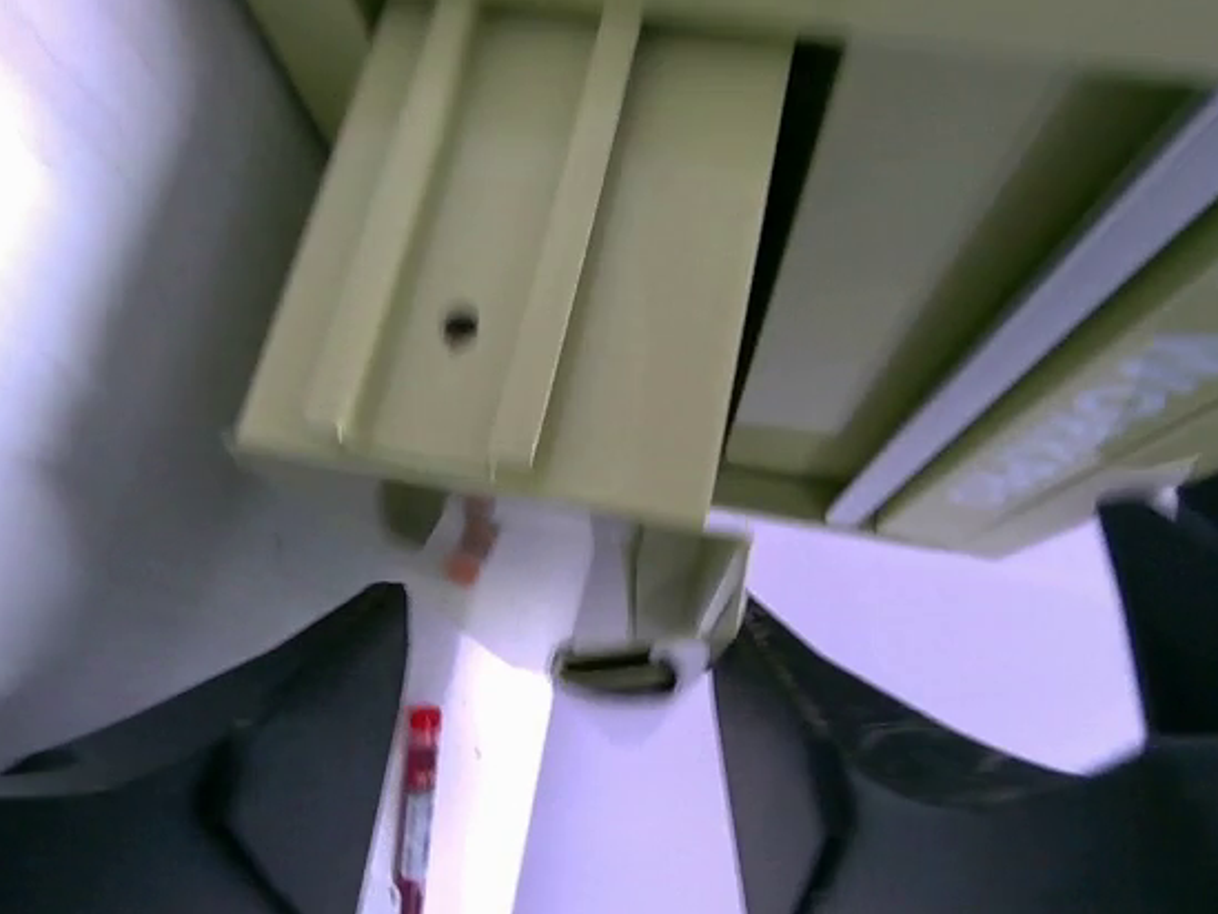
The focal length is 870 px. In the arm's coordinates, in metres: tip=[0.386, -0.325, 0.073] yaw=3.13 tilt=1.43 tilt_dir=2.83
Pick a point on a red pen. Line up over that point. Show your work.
Red pen: at (420, 841)
Spot straight below the gripper: (252, 558)
Offset right in the image ≈ -0.042 m, after correcting for the viewing angle (in raw pixels, the point is right of the landing spot)
Offset up in the image ≈ -0.157 m
Image right, in the arm's axes = (cos(yaw), sin(yaw)) = (cos(3.13), sin(3.13)) = (-1.000, 0.012)
Image up, in the arm's axes = (-sin(yaw), cos(yaw)) = (-0.012, -1.000)
Move = offset right × image right + offset up × image up = -0.042 × (-1.000, 0.012) + (-0.157) × (-0.012, -1.000) = (0.044, 0.156) m
New position = tip + move = (0.386, -0.325) + (0.044, 0.156) = (0.430, -0.169) m
Distance to move = √(0.044² + 0.156²) = 0.162 m
Lined up to begin with (within 0.02 m)? 0.162 ≥ 0.02, so no
